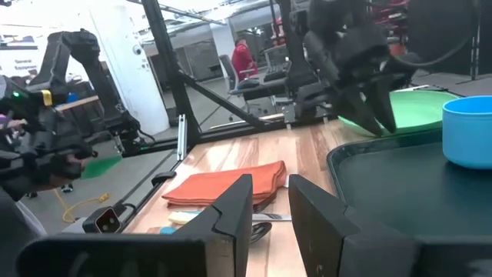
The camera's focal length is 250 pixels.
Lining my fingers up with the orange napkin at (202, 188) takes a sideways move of 4.0 in to the left.
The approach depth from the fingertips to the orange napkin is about 13.4 in.
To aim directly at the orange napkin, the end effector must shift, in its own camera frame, down.
